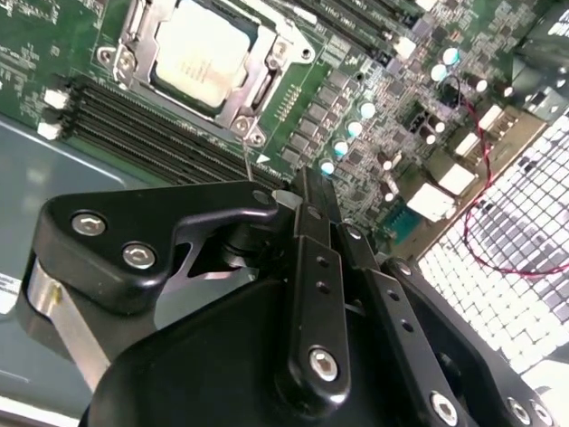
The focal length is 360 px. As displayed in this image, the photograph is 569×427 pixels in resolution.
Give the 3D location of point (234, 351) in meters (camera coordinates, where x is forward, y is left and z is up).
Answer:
(0.065, 0.009, -0.025)

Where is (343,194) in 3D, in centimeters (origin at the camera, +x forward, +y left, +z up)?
(23.6, -3.9, 1.2)

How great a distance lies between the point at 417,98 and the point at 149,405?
0.202 meters

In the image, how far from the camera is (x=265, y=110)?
0.208 metres

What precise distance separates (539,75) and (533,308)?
0.121 m

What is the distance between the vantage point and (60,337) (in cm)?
7.8

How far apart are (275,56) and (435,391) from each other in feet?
0.562

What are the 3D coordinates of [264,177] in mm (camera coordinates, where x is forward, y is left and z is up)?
(228, 12, 23)

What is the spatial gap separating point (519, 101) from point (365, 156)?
8.7 centimetres

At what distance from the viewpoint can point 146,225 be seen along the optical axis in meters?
0.079

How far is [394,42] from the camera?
174 mm

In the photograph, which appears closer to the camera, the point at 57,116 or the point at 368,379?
the point at 368,379

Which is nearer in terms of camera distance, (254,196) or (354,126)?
(254,196)

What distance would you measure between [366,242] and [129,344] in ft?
0.267

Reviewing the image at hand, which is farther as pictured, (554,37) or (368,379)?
(554,37)

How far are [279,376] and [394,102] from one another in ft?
0.594

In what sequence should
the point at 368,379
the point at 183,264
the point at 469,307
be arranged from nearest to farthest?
the point at 368,379 → the point at 183,264 → the point at 469,307

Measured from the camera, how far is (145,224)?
7.9 centimetres

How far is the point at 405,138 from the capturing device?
215mm

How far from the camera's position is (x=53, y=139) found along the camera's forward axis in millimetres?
203

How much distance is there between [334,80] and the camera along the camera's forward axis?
192 mm

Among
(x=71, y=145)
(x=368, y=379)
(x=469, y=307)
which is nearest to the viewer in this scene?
(x=368, y=379)

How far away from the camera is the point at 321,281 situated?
0.276 ft
